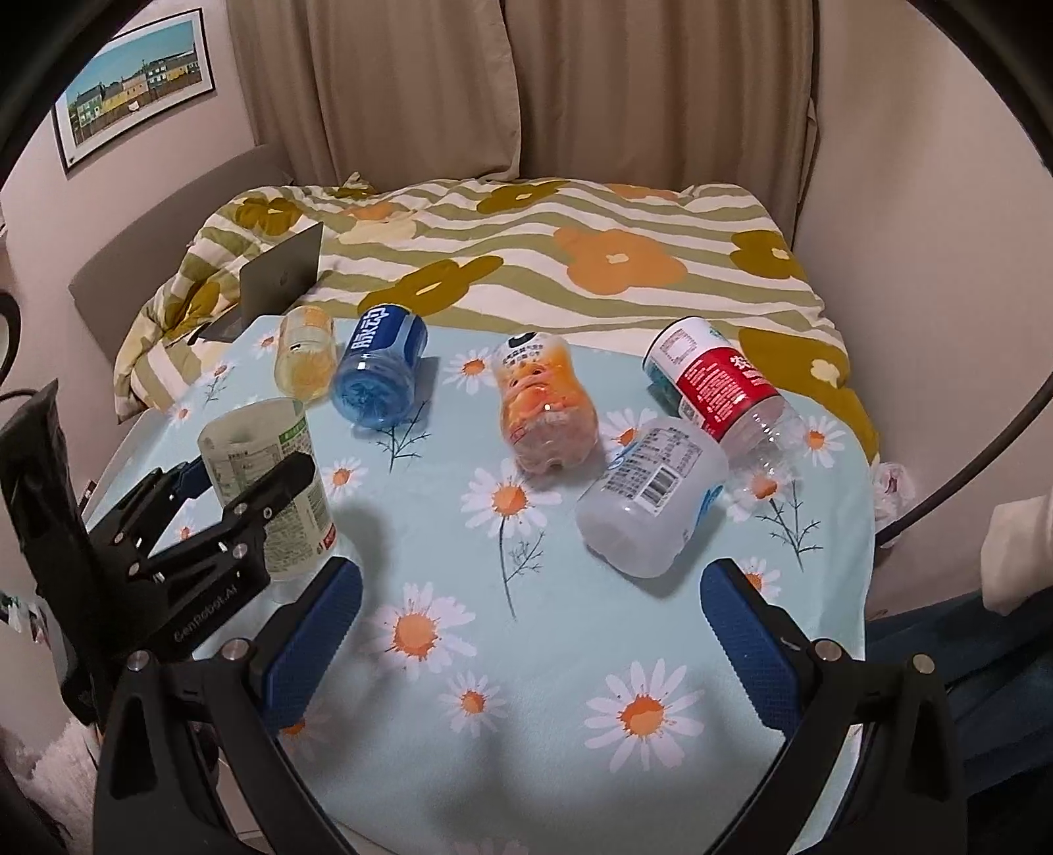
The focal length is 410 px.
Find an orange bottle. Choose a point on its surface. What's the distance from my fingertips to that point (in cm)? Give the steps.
Where the fingertips would meet: pixel (530, 559), depth ≈ 12.9 cm
Orange bottle: pixel (542, 414), depth ≈ 22.7 cm
Forward = object depth − fingertip depth = 22.7 − 12.9 = 9.8 cm
Right of the fingertips ≈ 0.7 cm
Down from the fingertips ≈ -5.6 cm
Total distance = √(forward² + right² + down²) = √(9.8² + 0.7² + (-5.6)²) = 11.3 cm
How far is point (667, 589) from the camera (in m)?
0.214
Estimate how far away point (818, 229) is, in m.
0.842
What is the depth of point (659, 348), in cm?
27.1
